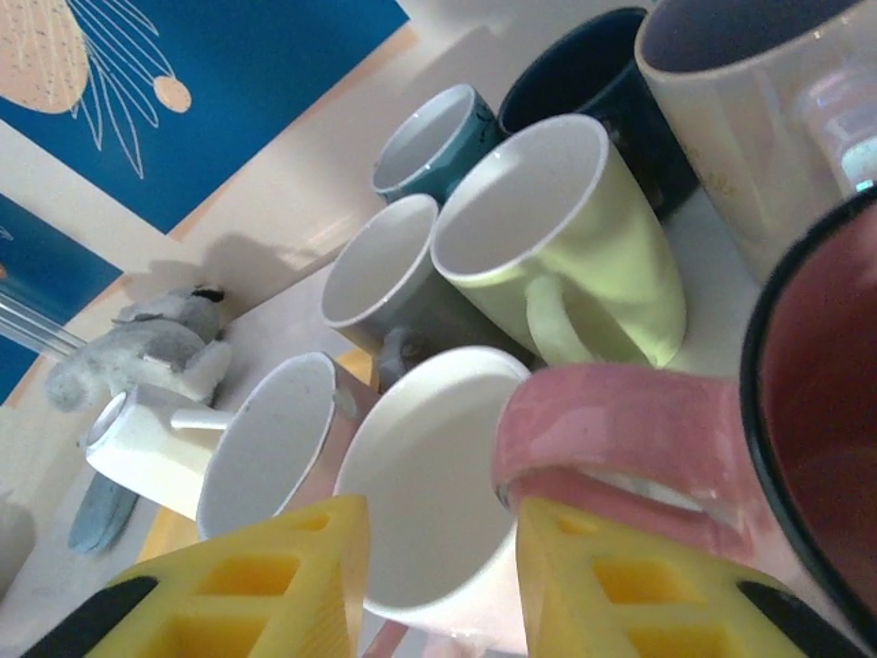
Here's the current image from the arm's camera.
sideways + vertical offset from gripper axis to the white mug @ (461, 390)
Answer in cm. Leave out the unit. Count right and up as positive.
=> [0.6, -2.8]
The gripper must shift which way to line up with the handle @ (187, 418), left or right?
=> left
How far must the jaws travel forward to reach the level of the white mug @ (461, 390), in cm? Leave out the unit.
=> 8.5
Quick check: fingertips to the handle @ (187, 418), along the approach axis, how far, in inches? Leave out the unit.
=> 9.7
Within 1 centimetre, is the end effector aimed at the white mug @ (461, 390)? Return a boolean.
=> False
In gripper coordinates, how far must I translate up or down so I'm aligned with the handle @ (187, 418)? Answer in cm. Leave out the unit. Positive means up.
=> -16.0
